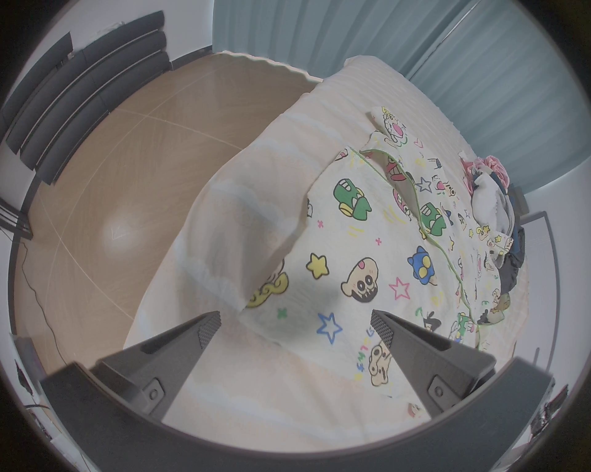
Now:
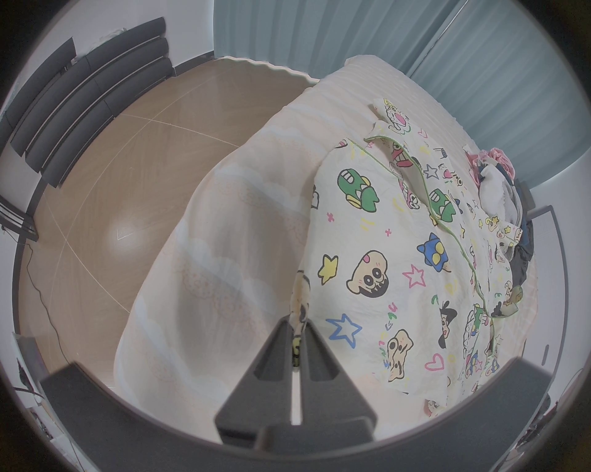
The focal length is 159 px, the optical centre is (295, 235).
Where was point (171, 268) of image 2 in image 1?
[172, 286]
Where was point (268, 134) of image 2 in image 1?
[263, 148]
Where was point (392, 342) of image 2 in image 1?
[377, 349]
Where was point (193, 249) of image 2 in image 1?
[192, 268]
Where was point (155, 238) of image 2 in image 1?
[150, 238]
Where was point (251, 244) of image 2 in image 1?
[246, 264]
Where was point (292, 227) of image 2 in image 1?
[285, 248]
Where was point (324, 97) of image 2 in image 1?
[322, 105]
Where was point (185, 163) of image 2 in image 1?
[181, 161]
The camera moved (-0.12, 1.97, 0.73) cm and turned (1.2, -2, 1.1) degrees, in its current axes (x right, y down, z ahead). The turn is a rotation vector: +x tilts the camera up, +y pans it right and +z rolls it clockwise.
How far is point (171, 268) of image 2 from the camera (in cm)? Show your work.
In image 1: (172, 286)
Lens distortion: too large to triangulate
Depth by eye: about 9.8 cm
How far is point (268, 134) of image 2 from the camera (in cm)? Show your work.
In image 1: (263, 148)
Lens distortion: too large to triangulate
Depth by eye: about 16.2 cm
